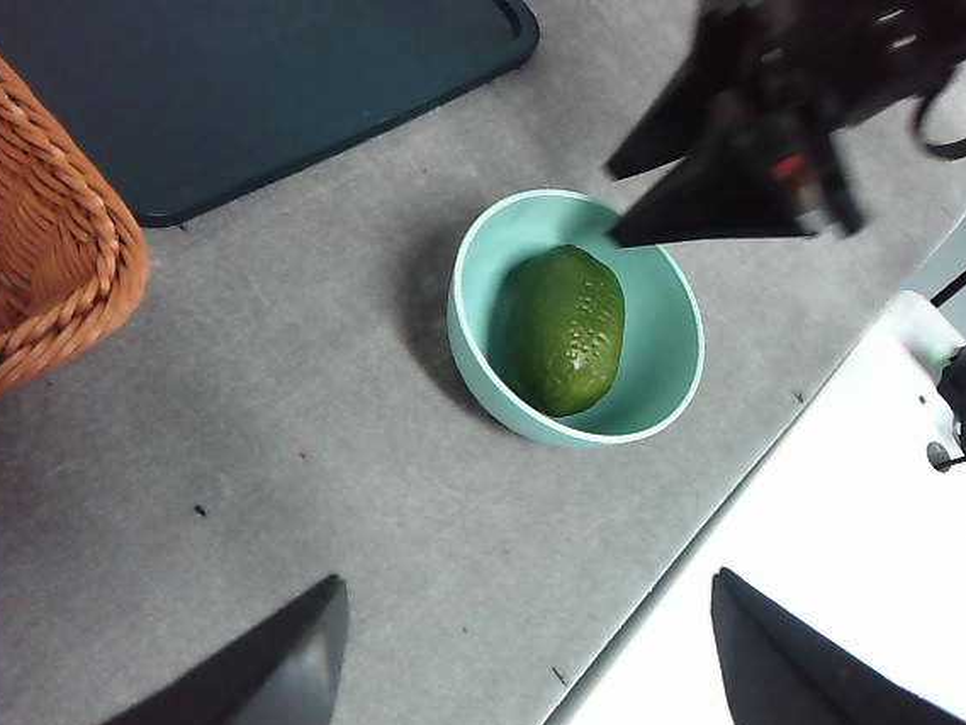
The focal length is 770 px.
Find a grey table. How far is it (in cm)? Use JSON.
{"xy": [318, 493], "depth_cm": 31.4}
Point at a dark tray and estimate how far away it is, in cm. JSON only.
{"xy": [284, 87], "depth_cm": 37.0}
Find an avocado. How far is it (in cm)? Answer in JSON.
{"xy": [566, 328], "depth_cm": 33.8}
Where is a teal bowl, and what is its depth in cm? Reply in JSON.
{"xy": [488, 255], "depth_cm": 35.8}
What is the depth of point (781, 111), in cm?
29.1
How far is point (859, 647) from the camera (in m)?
0.40
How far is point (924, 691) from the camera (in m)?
0.41
